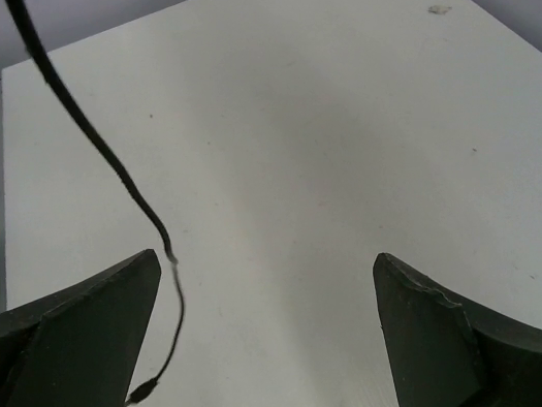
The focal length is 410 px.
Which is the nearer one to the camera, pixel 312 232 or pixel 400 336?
pixel 400 336

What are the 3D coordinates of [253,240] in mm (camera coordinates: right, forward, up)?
(-18, 424, -39)

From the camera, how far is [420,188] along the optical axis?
0.42 meters

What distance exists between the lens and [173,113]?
0.55m

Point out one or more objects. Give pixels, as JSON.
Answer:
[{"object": "cord", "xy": [110, 157]}]

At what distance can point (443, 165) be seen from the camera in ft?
1.43

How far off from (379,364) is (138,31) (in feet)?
2.05

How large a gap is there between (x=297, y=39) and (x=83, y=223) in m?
0.39

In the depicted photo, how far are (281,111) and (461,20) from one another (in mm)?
293

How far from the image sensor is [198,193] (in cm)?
47.0

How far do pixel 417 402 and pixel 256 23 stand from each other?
63.2 cm

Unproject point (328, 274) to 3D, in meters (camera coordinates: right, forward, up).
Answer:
(0.056, 0.389, -0.069)

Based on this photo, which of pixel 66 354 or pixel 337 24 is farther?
pixel 337 24

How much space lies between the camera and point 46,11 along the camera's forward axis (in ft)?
2.22

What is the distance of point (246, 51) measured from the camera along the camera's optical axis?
60.4cm

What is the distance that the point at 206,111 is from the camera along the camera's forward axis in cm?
54.5

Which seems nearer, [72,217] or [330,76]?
[72,217]

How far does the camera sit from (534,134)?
0.44 meters
